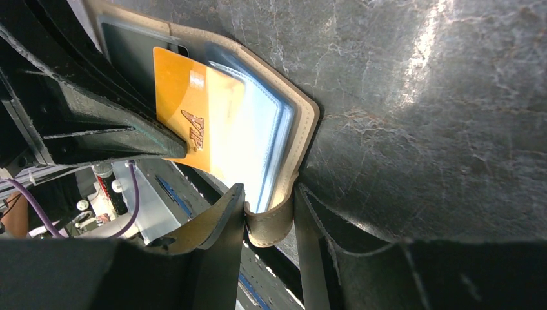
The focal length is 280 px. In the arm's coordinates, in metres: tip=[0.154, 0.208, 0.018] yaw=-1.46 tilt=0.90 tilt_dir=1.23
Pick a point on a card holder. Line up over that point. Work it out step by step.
Card holder: at (270, 223)
Where the gripper would land: (277, 184)
Offset right in the image ≈ 0.012 m, after correcting for the viewing angle (in raw pixels, the point is left of the landing spot)
Offset up in the image ≈ -0.010 m
Image right, in the arm's axes = (cos(yaw), sin(yaw)) = (cos(-1.46), sin(-1.46)) = (0.111, -0.994)
Image up, in the arm's axes = (-sin(yaw), cos(yaw)) = (0.994, 0.111)
Move = offset right × image right + offset up × image up = 0.012 × (0.111, -0.994) + (-0.010) × (0.994, 0.111) = (-0.009, -0.013) m
Goal = tip + move = (0.154, 0.208) + (-0.009, -0.013) = (0.145, 0.195) m
Length of the move = √((-0.009)² + (-0.013)²) = 0.016 m
Lined up already (within 0.02 m)? 0.016 < 0.02, so yes
